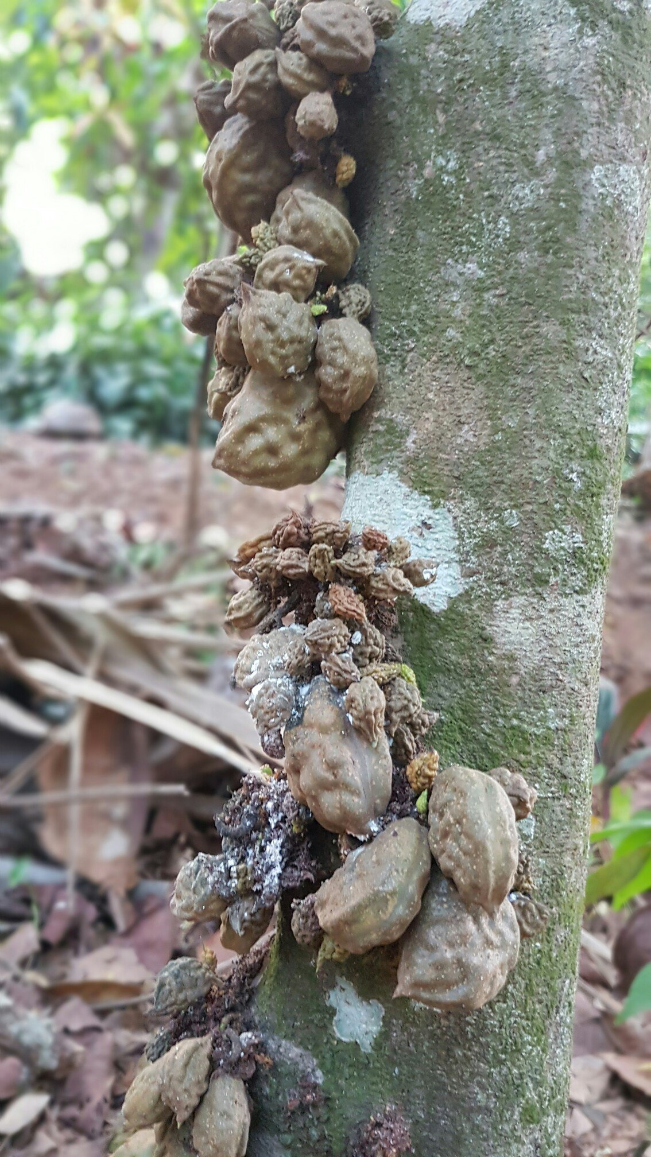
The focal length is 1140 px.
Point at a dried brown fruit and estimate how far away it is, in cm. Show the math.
Position in the image: (336, 765)
Opposite edges: (309, 684), (364, 834)
Apparent size = √((364 - 309)² + (834 - 684)²) = 160 px
Physical size ≈ 6.0 cm
Distance = focal length · physical size / apparent size = 1140 · 6.0 / 160 = 42.8 cm
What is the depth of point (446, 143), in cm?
47.8
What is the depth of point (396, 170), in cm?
49.0
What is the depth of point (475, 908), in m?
0.406
